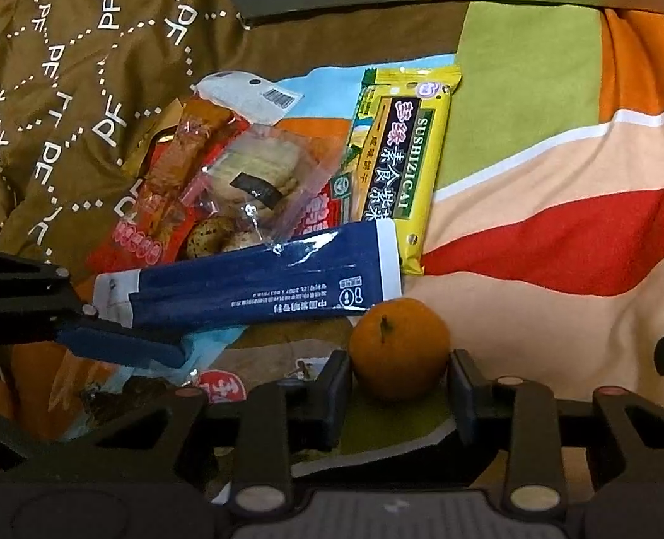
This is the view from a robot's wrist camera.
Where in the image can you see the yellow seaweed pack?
x=401, y=164
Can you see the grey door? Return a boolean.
false
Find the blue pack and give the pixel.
x=256, y=282
